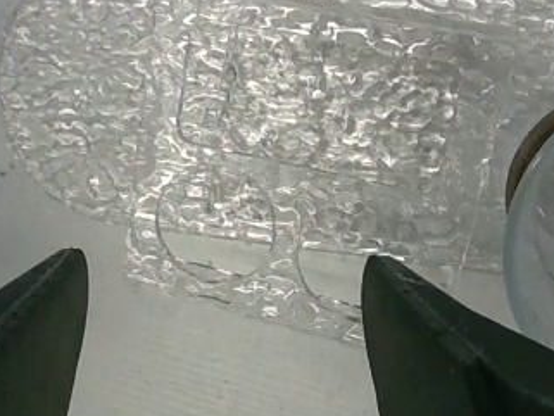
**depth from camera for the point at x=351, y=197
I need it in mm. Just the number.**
279

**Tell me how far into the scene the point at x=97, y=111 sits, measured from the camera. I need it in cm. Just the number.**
29.4

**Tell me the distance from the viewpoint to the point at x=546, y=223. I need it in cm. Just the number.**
26.3

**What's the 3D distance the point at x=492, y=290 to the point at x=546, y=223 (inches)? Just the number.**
1.3

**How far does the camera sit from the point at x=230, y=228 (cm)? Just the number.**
29.3

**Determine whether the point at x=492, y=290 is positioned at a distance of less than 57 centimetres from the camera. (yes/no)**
Yes.

